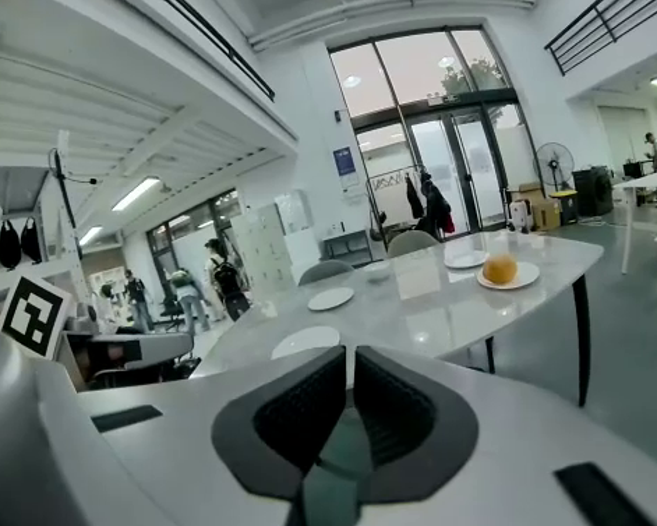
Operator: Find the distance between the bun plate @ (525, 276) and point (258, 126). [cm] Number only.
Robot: 281
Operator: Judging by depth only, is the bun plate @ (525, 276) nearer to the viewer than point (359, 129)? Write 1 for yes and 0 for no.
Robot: 1
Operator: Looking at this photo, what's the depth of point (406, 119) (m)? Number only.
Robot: 3.20
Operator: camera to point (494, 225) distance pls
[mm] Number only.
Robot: 3261
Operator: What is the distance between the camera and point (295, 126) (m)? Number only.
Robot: 3.34
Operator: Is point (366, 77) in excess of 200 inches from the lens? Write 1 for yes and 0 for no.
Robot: 0
